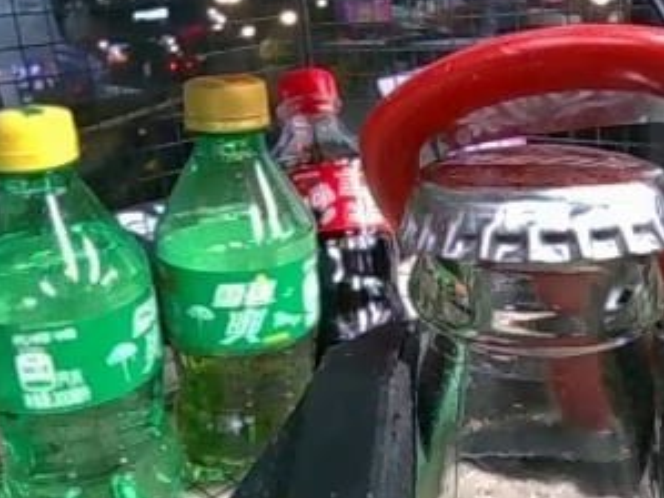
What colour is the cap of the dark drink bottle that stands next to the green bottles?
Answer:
Red
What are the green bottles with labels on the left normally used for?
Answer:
They are normally used to hold a soft drink.
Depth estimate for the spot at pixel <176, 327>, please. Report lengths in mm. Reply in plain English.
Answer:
The camera is 347 millimetres from the spot at pixel <176, 327>.
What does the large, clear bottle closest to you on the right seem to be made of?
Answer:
Clear glass
